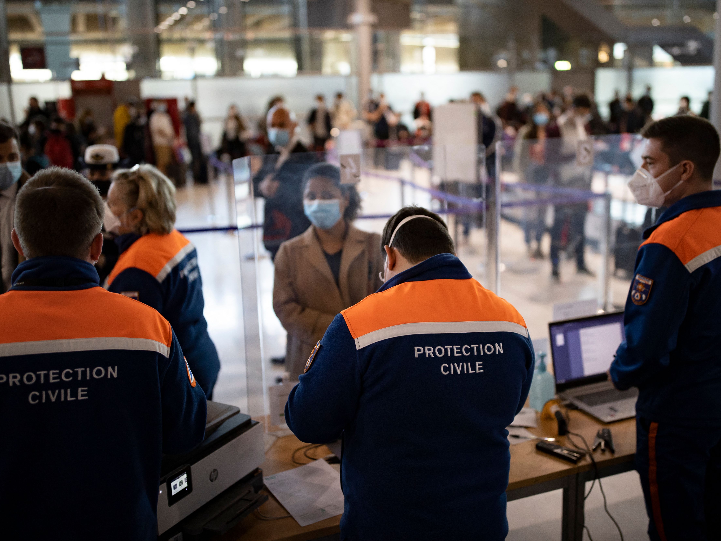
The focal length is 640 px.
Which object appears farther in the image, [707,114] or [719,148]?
[707,114]

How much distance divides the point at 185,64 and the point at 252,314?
49.3 feet

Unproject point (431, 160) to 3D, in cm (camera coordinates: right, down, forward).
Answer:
(36, -55, 321)

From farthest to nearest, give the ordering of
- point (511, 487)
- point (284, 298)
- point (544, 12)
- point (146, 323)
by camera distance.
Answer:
point (544, 12)
point (284, 298)
point (511, 487)
point (146, 323)

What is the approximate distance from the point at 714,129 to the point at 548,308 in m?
3.66

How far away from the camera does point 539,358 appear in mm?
2597

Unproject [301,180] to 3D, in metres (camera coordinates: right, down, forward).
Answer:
(-0.24, -0.37, 2.63)

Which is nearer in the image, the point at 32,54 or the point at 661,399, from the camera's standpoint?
the point at 661,399

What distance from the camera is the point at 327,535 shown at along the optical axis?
1778 millimetres

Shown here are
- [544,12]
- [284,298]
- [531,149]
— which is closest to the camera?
[284,298]

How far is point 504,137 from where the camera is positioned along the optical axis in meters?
12.2

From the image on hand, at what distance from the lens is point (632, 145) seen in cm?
498

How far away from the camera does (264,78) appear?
1687 cm

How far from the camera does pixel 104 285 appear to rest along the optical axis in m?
2.88

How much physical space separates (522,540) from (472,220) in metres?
4.27

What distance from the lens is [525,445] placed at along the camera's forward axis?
221cm

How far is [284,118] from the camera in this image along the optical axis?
196 inches

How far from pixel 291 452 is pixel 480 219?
4136mm

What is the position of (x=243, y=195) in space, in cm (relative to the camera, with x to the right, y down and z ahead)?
(-45, -29, 247)

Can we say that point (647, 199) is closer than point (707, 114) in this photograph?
Yes

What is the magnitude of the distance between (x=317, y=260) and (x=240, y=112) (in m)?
14.6

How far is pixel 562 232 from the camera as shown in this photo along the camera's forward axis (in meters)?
5.80

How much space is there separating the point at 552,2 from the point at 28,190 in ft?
67.3
